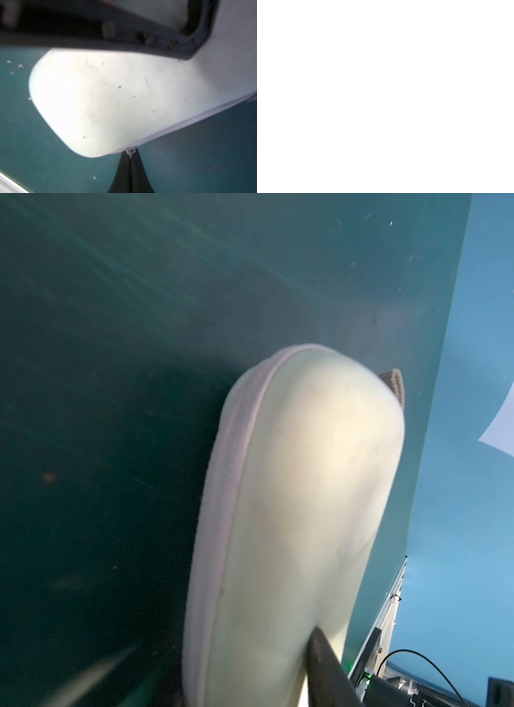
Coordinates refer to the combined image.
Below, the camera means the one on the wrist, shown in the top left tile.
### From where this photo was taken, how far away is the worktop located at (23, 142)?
The camera is 13.3 cm from the worktop located at (23, 142).

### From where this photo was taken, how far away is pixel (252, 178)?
The camera is 12.8 cm from pixel (252, 178).

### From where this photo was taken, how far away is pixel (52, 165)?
The camera is 14.2 cm from pixel (52, 165).

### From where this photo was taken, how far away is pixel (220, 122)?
The camera is 10.7 cm from pixel (220, 122).

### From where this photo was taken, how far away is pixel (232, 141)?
The camera is 11.3 cm from pixel (232, 141).

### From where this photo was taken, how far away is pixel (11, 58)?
The camera is 9.9 cm from pixel (11, 58).

